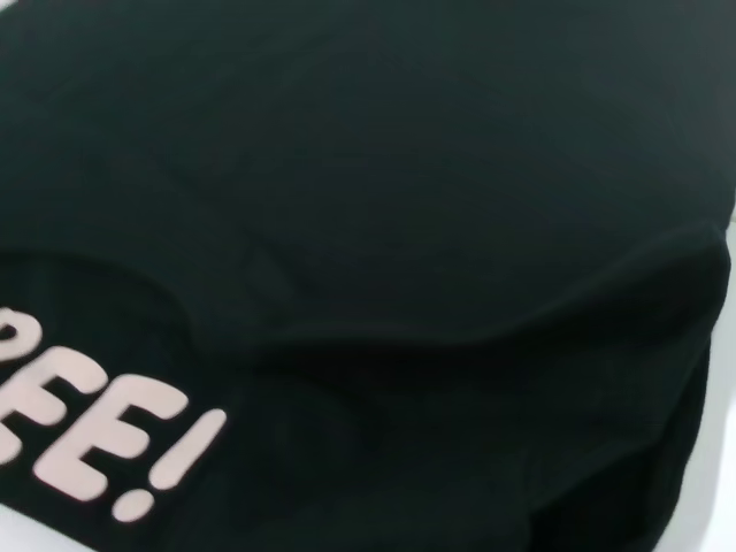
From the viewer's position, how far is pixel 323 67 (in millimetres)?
437

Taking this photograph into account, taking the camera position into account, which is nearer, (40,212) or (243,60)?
(40,212)

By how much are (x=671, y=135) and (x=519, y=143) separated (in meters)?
0.076

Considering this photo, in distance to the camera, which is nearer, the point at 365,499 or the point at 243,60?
the point at 365,499

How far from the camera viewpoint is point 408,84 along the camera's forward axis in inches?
16.29

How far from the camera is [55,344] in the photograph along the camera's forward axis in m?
0.305

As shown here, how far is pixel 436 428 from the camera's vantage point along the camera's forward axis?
259 mm

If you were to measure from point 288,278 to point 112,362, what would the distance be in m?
0.082

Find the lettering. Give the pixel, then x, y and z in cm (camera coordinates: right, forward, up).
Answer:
(109, 442), at (-10.1, 26.7, -6.3)

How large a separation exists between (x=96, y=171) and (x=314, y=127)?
4.79 inches

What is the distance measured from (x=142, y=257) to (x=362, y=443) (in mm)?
150

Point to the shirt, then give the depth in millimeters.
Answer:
[403,196], 347 millimeters

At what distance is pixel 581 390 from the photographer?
262 millimetres

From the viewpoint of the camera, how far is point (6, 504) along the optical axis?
0.254 m

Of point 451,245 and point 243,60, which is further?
point 243,60

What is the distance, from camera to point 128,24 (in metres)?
0.501

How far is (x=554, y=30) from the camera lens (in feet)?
1.440

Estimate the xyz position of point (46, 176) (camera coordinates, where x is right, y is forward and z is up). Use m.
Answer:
(-0.178, 0.382, 0.055)

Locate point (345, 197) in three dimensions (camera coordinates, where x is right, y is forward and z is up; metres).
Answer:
(-0.015, 0.351, 0.041)
